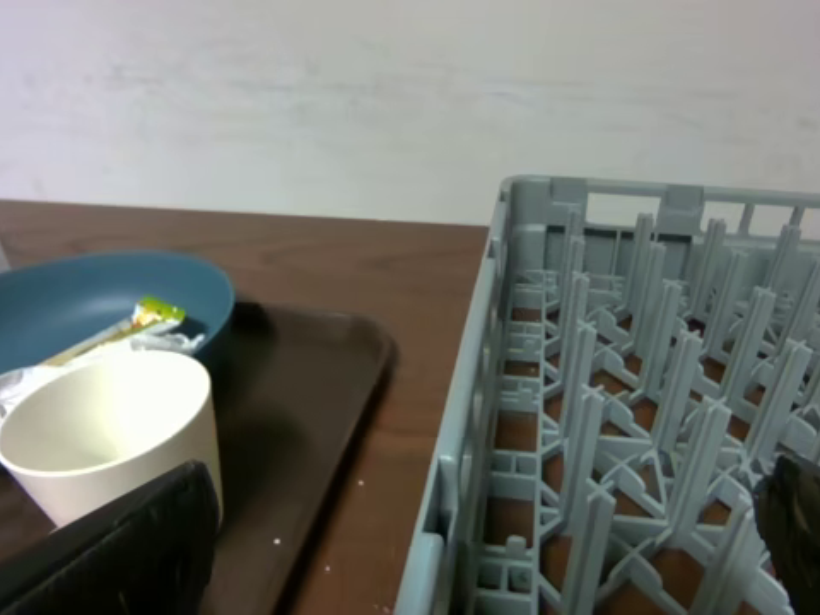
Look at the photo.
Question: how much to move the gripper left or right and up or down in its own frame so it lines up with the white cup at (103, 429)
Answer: 17.3cm left, 8.5cm down

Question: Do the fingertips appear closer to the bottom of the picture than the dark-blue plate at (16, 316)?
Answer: yes

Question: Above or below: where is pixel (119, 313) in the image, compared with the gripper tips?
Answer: above

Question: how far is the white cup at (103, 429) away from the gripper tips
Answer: 23.4cm

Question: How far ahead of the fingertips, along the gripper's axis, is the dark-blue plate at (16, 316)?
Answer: 27.4cm

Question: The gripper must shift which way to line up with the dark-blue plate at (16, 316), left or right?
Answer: left

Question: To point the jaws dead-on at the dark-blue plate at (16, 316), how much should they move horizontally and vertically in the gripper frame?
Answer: 32.9cm left, 9.7cm down

